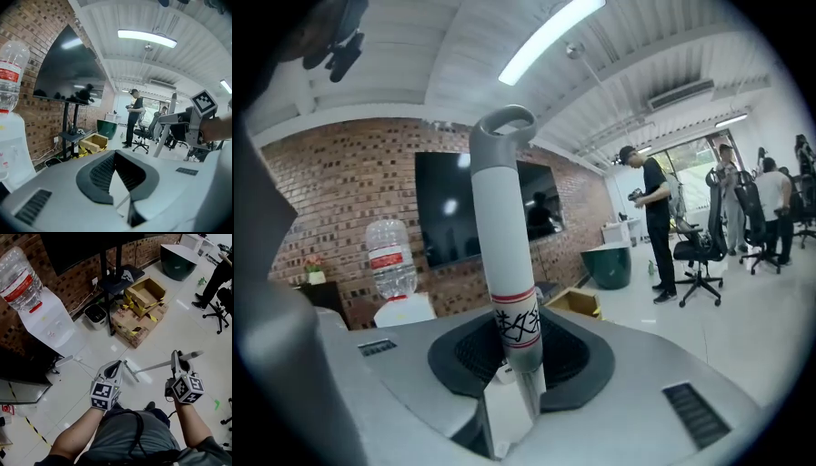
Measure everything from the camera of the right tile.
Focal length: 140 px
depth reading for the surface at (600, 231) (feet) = 11
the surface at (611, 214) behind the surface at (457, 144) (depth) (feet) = 9
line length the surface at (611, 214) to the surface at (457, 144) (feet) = 15
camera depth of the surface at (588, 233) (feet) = 9
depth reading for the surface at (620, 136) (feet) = 8
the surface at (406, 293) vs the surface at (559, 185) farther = surface at (559, 185)
